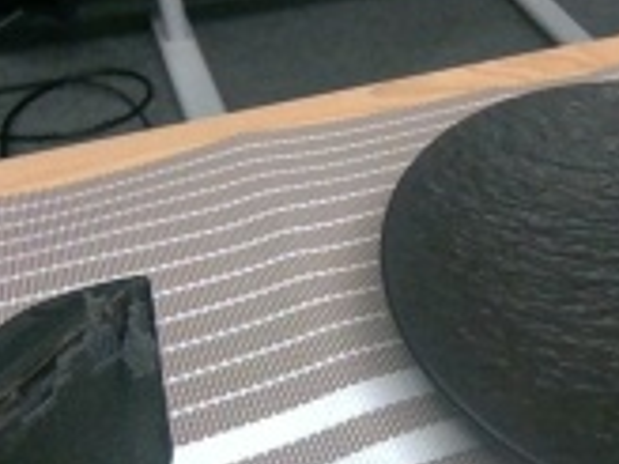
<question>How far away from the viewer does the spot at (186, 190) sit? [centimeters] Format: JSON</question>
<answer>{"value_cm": 33.3}</answer>
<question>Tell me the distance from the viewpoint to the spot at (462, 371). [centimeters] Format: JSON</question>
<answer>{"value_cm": 22.2}</answer>
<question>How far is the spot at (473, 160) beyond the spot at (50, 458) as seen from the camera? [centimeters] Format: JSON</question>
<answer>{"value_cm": 22.3}</answer>
